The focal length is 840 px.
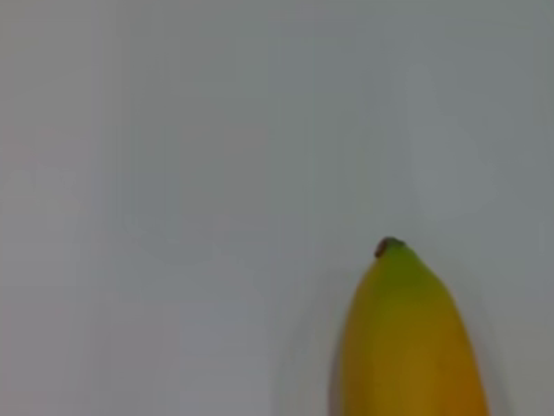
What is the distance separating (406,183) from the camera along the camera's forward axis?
0.266 m

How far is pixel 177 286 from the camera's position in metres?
0.242

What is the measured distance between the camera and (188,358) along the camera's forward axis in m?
0.231

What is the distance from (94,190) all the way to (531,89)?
150 mm

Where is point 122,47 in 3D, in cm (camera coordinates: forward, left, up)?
(28.9, 5.3, 5.5)

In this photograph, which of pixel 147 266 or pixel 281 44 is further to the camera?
pixel 281 44

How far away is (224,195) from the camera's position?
259mm

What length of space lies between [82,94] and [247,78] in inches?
2.19

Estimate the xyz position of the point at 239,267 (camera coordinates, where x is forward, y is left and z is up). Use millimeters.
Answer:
(246, 11, -17)

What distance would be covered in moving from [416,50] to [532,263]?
8.8 centimetres

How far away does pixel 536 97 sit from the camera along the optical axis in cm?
28.8

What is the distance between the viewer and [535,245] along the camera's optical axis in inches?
10.14

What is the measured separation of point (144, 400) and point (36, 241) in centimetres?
5.9

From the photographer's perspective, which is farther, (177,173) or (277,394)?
(177,173)

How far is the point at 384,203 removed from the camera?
26.1 cm

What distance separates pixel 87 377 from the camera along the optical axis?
22.7 cm

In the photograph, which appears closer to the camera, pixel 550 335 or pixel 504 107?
pixel 550 335

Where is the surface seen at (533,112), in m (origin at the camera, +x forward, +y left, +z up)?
(0.285, -0.086, 0.032)

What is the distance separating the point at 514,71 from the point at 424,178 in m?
0.058

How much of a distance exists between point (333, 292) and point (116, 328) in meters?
0.062

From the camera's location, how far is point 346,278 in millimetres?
246
